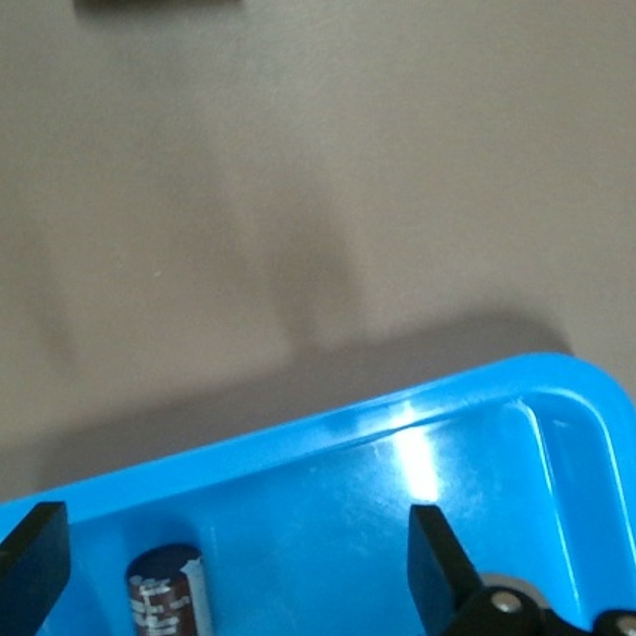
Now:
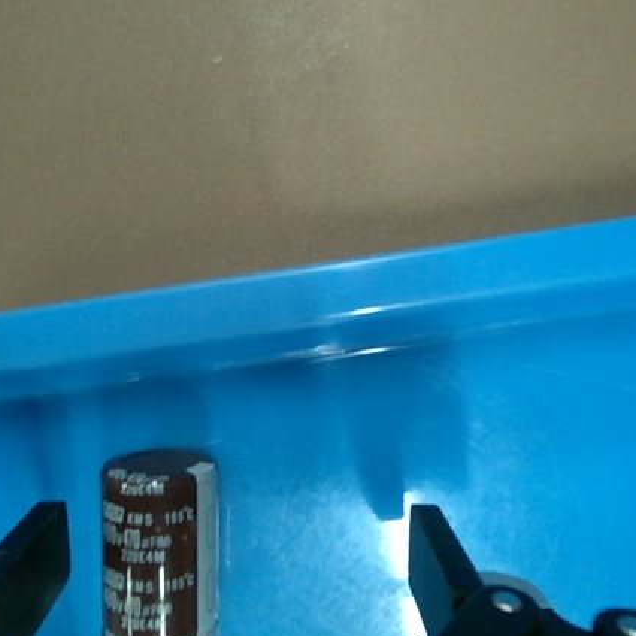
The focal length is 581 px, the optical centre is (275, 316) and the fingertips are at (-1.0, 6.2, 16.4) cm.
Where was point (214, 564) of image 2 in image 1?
[210, 624]
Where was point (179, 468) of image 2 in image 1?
[176, 569]
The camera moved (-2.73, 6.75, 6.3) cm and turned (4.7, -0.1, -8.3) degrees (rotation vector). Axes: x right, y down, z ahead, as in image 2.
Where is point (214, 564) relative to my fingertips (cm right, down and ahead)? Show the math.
Same point in image 1: (210, 624)
Lens distortion: small
With the camera's turn undone = (210, 624) rotated by (-4.7, 0.1, 8.3) degrees = (158, 674)
Shift in y = 674 - 564 = 110 px
Pixels from centre = 674 - 316 = 358 px
Depth = (focal length × move down - pixels from centre × move ahead) / shift = (581 × 6.75 - 358 × 6.3) / 110 = (3921.75 - 2255.4) / 110 = 1666.35 / 110 = 15.1 cm
Right of the camera = (x - centre x) × depth / focal length = (214 - 275) × 15.1 / 581 = -1.6 cm
Down from the camera = (y - centre y) × depth / focal length = (564 - 316) × 15.1 / 581 = 6.4 cm
From the fingertips = (right, down, depth) - fingertips = (-1.6, 6.4, 15.1) - (-1.0, 6.2, 16.4) = (-0.6, 0.2, -1.3) cm
Would the fingertips close on that exact spot? yes
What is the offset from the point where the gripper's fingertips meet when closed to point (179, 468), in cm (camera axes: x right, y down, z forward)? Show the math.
Same point in image 1: (176, 569)
Lens distortion: small
With the camera's turn undone = (176, 569) rotated by (-4.7, 0.1, 8.3) degrees = (133, 610)
Shift in y = 610 - 468 = 142 px
Pixels from centre = 610 - 316 = 294 px
Depth = (focal length × move down - pixels from centre × move ahead) / shift = (581 × 6.75 - 294 × 6.3) / 142 = (3921.75 - 1852.2) / 142 = 2069.55 / 142 = 14.6 cm
Right of the camera = (x - centre x) × depth / focal length = (179 - 275) × 14.6 / 581 = -2.4 cm
Down from the camera = (y - centre y) × depth / focal length = (468 - 316) × 14.6 / 581 = 3.8 cm
From the fingertips = (right, down, depth) - fingertips = (-2.4, 3.8, 14.6) - (-1.0, 6.2, 16.4) = (-1.4, -2.4, -1.8) cm
Would the fingertips close on that exact spot? no
